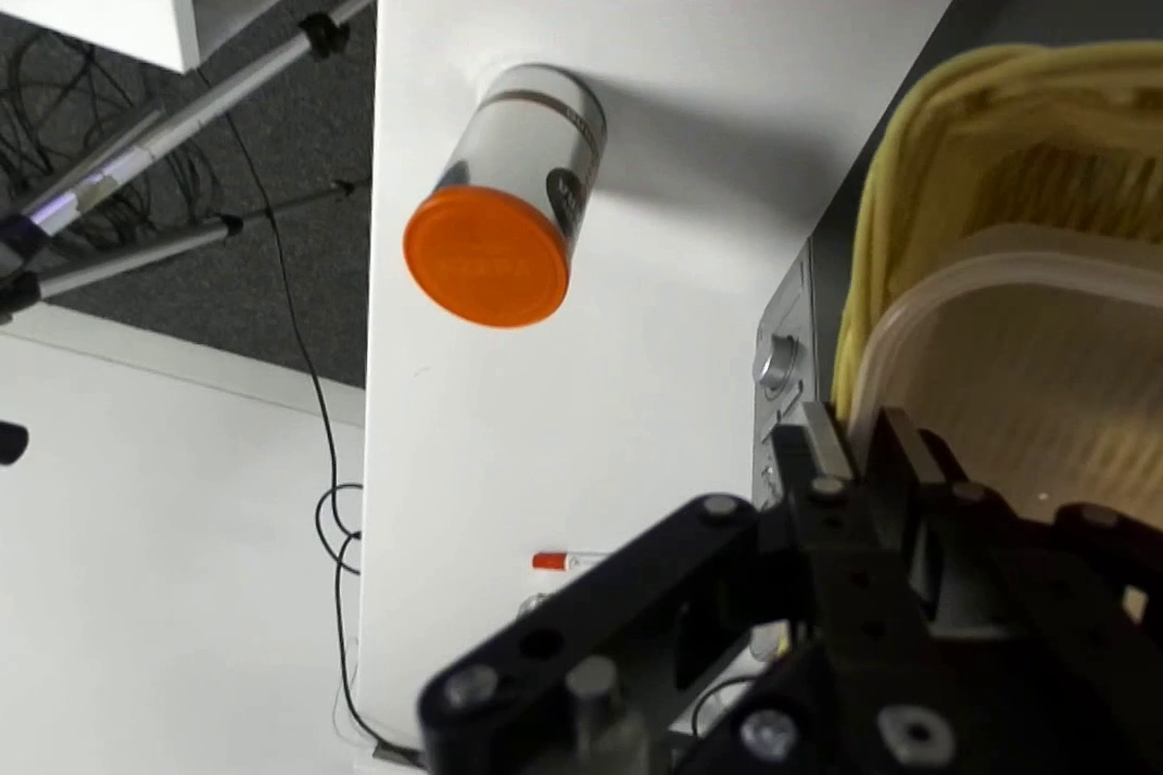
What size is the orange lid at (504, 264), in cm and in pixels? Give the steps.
Actual size: about 7.5 cm
Opposite edges: (410, 218), (564, 294)
Size in pixels = sqrt((564 - 410)^2 + (294 - 218)^2) = 172 px
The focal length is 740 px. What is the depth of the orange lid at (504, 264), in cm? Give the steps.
Depth = focal length * actual size / size in pixels = 740 * 7.5 / 172 = 32.3 cm
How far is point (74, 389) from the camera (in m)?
1.805
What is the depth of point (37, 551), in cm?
157.5
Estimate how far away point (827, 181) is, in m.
0.440
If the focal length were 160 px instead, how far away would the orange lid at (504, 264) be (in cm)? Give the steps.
Depth = focal length * actual size / size in pixels = 160 * 7.5 / 172 = 7.0 cm
